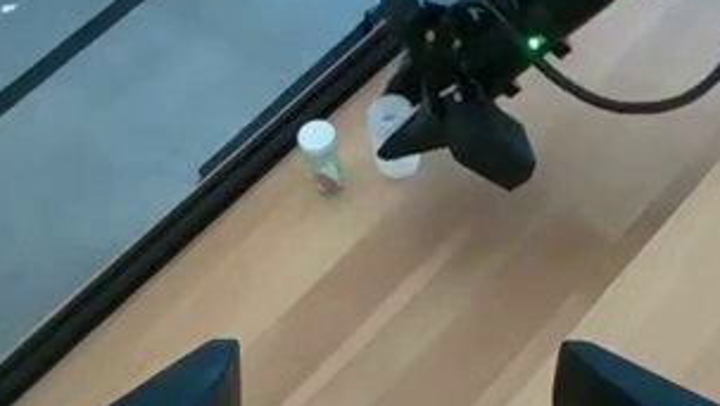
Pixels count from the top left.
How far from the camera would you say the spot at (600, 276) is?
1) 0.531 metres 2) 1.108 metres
1
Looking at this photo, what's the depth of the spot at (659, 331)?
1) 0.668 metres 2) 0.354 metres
2
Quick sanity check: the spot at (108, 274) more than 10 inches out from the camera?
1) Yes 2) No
1
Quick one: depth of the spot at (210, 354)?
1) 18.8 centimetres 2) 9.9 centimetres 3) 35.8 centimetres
2
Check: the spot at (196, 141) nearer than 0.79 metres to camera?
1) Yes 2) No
2
